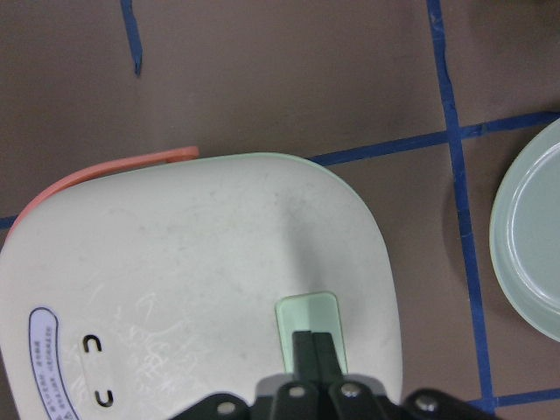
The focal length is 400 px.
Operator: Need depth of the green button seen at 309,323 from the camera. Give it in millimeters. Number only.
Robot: 167
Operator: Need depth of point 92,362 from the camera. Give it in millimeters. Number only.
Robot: 177
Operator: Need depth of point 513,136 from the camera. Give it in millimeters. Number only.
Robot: 327
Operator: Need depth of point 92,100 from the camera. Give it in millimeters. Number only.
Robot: 347
